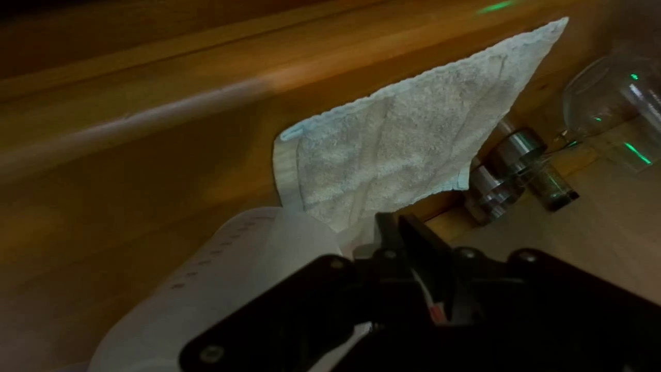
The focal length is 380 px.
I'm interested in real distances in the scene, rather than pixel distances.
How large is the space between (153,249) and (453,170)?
30.7 cm

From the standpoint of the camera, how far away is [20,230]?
0.563 ft

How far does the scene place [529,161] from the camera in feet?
1.496

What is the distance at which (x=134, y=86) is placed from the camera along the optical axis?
0.547ft

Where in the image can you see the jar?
(221,289)

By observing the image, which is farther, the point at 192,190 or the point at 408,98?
the point at 408,98

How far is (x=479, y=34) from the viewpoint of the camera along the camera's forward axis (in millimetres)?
234

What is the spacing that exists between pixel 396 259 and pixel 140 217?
0.154m

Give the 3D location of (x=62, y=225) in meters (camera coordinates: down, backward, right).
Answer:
(0.018, -0.183, -0.131)

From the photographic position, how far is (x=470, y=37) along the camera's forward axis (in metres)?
0.231

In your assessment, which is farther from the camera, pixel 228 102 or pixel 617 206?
pixel 617 206

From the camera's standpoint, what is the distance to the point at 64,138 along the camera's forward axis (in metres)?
0.153

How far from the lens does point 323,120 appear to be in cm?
21.7

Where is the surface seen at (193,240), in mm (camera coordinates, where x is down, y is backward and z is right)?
(36, -262, -97)

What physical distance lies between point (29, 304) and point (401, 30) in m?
0.268

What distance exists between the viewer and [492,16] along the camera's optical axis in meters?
0.233

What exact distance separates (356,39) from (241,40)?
0.194 ft

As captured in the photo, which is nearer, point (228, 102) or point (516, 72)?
point (228, 102)
